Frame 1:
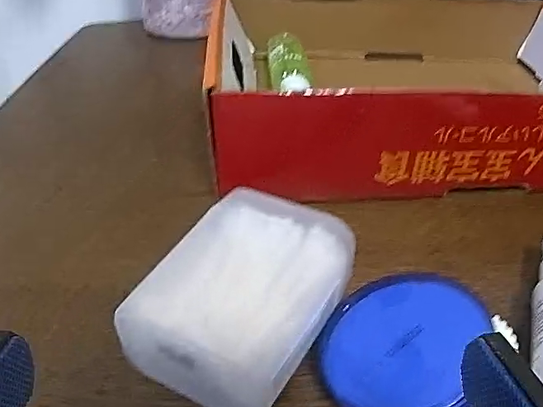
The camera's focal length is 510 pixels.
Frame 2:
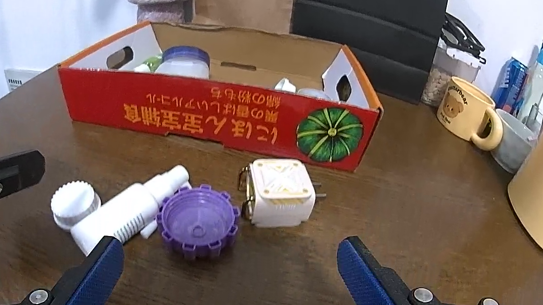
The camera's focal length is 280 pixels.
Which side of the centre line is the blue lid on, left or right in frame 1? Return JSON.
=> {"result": "right"}
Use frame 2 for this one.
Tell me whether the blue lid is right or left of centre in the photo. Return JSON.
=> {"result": "left"}
